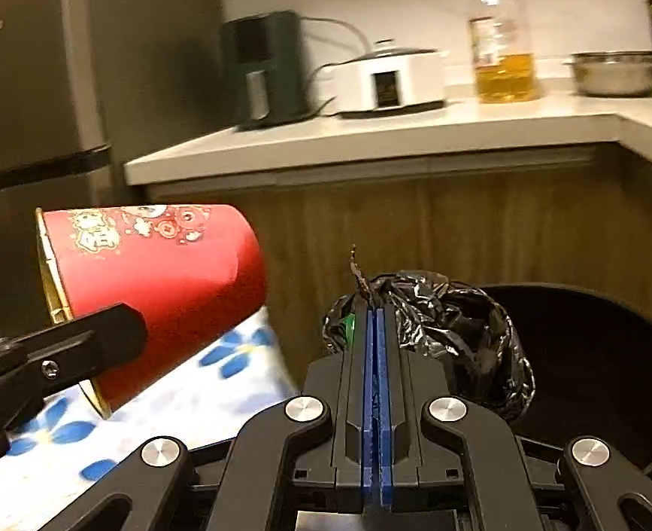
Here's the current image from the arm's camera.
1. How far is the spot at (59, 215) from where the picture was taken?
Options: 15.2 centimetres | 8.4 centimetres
15.2 centimetres
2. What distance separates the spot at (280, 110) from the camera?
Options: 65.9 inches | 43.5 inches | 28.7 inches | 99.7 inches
43.5 inches
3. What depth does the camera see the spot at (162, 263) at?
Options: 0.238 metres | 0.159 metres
0.159 metres
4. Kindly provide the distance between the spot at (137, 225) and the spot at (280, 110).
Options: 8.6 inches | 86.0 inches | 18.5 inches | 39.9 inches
39.9 inches
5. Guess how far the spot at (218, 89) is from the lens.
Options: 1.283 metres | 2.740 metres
1.283 metres
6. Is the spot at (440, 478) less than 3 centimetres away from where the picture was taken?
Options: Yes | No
No
